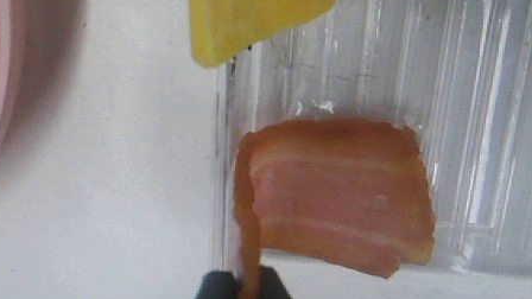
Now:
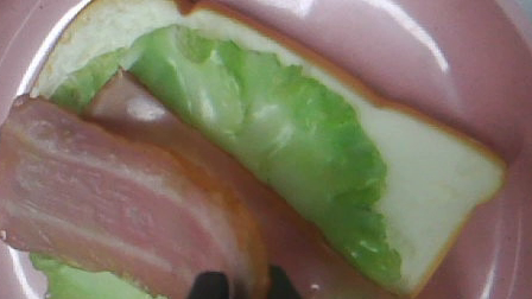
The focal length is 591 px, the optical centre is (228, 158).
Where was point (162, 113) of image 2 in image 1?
out of view
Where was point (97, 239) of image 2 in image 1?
out of view
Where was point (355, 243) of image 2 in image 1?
out of view
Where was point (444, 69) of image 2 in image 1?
out of view
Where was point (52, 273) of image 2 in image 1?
out of view
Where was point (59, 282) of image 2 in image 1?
out of view
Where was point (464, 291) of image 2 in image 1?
out of view
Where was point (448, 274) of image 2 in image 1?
out of view
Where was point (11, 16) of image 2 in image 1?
out of view
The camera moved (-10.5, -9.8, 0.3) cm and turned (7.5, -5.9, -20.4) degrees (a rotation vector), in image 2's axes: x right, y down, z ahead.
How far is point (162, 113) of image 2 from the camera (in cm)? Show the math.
Same point in image 1: out of view, so can't triangulate
Estimated depth ~ 16.6 cm
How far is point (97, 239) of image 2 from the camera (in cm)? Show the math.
Same point in image 1: out of view, so can't triangulate
Estimated depth ~ 16.3 cm
